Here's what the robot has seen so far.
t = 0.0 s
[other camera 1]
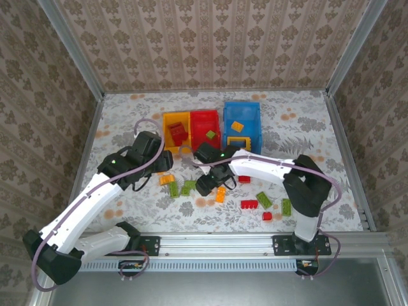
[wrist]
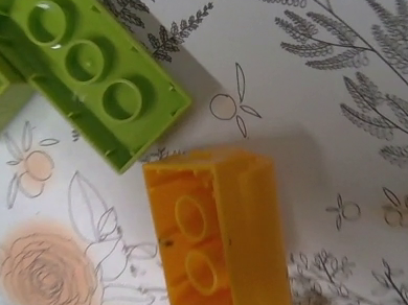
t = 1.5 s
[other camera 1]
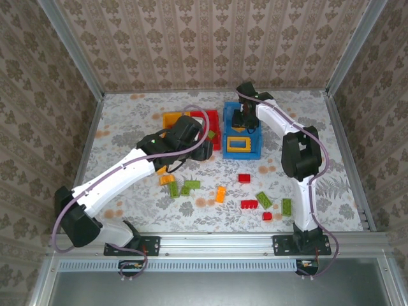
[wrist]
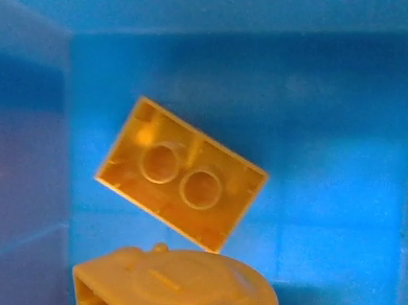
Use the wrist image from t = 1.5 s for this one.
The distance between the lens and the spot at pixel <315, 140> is 15.0 cm.
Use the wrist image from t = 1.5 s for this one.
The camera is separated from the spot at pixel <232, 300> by 7.0 cm.
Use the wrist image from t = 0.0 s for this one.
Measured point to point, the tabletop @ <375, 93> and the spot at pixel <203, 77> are 5.2 cm apart.
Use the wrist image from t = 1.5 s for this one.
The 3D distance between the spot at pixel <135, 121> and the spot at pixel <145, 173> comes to 1.8 cm.
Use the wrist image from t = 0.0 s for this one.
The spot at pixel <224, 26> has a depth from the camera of 12.8 cm.
